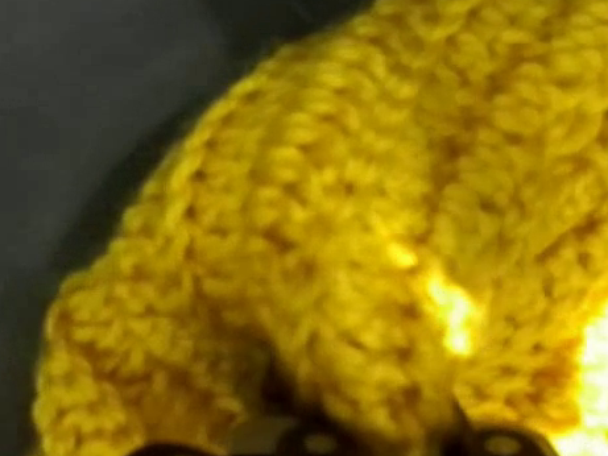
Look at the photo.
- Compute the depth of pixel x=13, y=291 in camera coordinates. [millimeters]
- 179 millimeters
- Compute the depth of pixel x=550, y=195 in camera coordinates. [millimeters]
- 155 millimeters
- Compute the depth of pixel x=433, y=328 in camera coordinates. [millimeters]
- 139 millimeters
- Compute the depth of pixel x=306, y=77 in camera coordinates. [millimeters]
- 150 millimeters
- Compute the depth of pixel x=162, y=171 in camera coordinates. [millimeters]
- 156 millimeters
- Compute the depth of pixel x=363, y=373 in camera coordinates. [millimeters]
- 132 millimeters
